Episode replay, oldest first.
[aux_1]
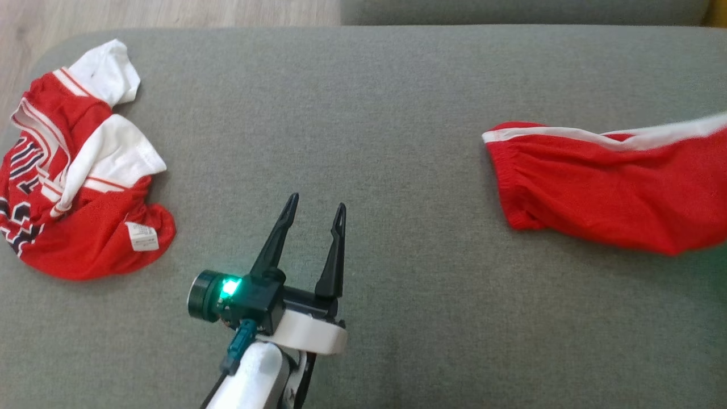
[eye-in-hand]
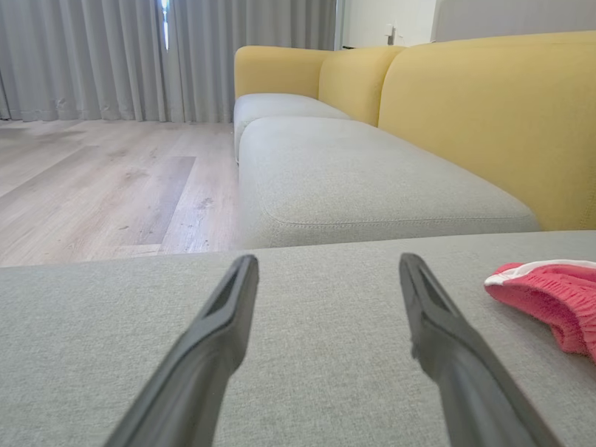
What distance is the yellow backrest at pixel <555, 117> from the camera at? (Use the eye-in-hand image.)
About 68.0 cm.

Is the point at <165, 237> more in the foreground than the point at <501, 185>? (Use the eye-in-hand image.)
Nope.

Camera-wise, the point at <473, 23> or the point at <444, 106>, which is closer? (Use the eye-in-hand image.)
The point at <444, 106>.

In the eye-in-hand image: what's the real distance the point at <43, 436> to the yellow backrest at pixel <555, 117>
About 87.6 cm.

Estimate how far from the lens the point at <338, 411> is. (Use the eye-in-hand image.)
About 20.1 cm.

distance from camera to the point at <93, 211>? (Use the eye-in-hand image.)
About 146.0 cm.

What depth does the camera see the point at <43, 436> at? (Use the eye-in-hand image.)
About 18.9 cm.

